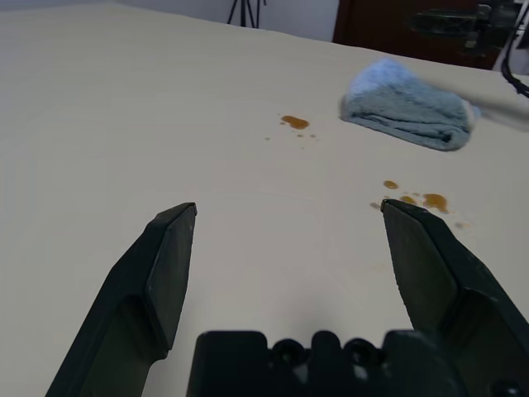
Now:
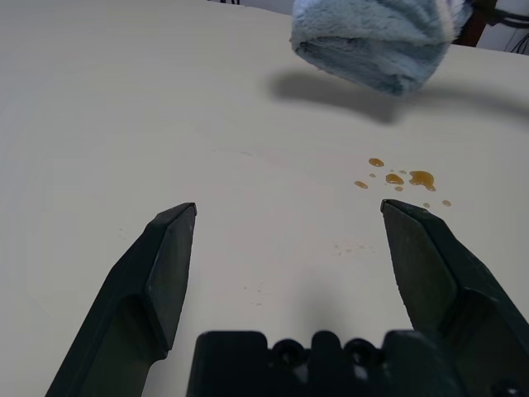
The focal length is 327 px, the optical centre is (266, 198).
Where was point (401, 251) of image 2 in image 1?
on the gripper
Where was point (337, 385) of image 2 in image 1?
on the gripper
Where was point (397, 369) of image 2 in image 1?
on the gripper
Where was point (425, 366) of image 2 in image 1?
on the gripper
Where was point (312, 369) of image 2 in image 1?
on the gripper
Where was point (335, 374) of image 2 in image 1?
on the gripper
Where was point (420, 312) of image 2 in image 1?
on the gripper
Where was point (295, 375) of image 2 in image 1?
on the gripper
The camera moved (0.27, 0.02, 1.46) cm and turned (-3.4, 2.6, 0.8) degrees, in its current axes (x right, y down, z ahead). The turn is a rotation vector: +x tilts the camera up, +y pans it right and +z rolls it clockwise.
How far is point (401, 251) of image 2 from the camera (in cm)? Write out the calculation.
In image 1: it moves with the camera, so can't triangulate
Depth ≈ 10.8 cm
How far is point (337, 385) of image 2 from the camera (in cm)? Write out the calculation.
In image 1: it moves with the camera, so can't triangulate
Depth ≈ 5.5 cm
